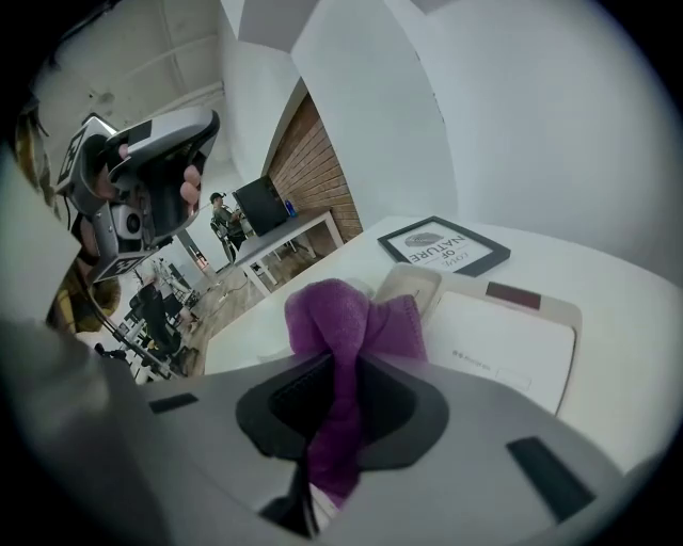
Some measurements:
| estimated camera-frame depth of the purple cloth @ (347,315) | 10.3 cm |
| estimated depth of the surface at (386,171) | 40.4 cm |
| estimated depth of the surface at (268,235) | 140.2 cm |
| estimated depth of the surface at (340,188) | 100.4 cm |
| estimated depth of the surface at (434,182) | 31.4 cm |
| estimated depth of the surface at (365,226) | 66.8 cm |
